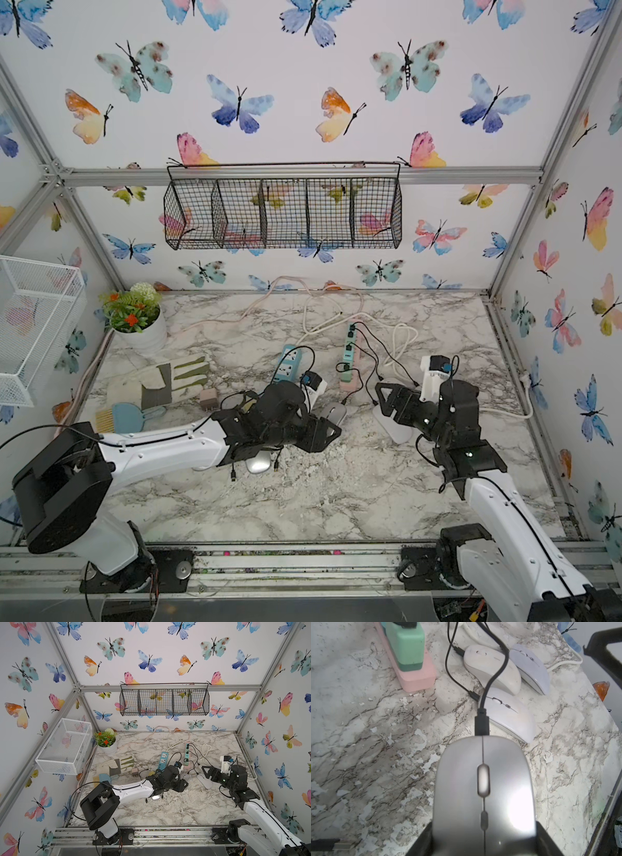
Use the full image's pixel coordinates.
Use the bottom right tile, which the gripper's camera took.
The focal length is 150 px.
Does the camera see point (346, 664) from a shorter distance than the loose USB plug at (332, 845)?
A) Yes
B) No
B)
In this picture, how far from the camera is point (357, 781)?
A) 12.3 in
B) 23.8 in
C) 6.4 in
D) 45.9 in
C)
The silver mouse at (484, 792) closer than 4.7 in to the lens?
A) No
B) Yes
B)
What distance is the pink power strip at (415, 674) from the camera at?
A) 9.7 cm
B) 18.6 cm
B)
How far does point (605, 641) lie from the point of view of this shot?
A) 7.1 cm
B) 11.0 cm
B)
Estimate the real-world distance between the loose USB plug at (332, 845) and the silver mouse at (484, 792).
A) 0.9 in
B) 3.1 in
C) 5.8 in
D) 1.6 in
C)
